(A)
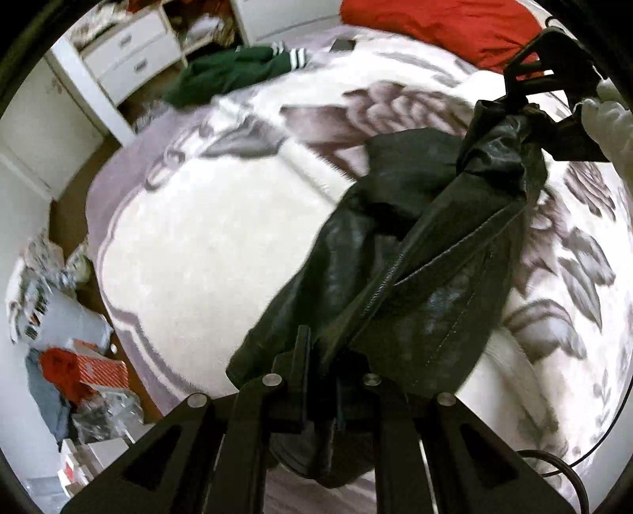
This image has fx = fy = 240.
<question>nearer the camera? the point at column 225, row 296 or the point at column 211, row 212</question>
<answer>The point at column 225, row 296.</answer>
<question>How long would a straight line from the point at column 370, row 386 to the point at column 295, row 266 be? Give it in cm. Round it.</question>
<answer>20 cm.</answer>
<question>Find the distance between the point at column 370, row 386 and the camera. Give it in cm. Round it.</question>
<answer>7 cm.</answer>
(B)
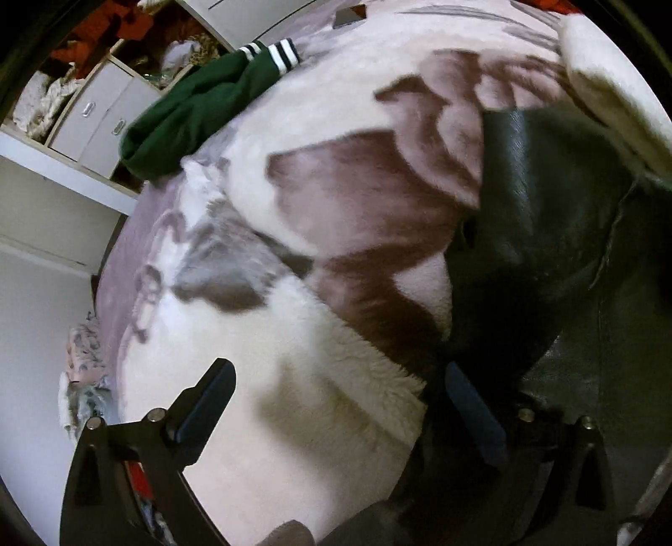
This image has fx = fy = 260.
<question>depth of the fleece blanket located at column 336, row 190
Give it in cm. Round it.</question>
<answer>18 cm.</answer>
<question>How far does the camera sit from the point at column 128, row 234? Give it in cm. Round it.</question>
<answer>39 cm.</answer>
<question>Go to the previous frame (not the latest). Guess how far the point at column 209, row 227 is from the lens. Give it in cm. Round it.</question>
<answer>30 cm.</answer>
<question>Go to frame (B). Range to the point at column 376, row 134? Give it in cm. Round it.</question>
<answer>18 cm.</answer>
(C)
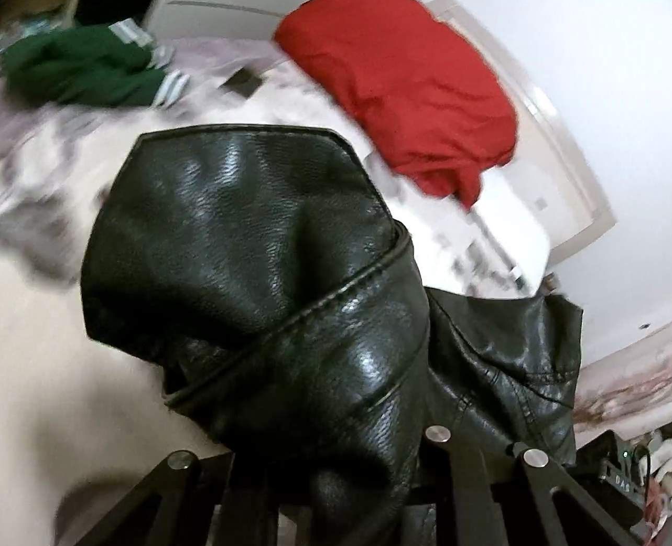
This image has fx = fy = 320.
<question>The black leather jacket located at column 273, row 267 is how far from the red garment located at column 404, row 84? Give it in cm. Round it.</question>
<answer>89 cm.</answer>
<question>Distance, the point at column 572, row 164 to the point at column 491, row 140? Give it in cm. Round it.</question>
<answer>58 cm.</answer>
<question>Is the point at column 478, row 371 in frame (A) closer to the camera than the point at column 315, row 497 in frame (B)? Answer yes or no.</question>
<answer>No.</answer>
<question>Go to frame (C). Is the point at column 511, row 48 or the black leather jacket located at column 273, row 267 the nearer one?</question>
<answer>The black leather jacket located at column 273, row 267.</answer>
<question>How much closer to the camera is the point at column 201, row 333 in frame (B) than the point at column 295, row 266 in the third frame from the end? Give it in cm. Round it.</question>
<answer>5 cm.</answer>
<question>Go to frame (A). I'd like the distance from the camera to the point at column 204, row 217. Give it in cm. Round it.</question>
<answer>30 cm.</answer>
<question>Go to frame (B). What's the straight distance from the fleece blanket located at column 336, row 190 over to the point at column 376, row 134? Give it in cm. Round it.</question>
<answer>6 cm.</answer>
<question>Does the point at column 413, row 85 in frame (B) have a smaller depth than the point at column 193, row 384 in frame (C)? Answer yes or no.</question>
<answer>No.</answer>
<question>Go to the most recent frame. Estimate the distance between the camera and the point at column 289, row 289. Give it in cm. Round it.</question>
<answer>7 cm.</answer>
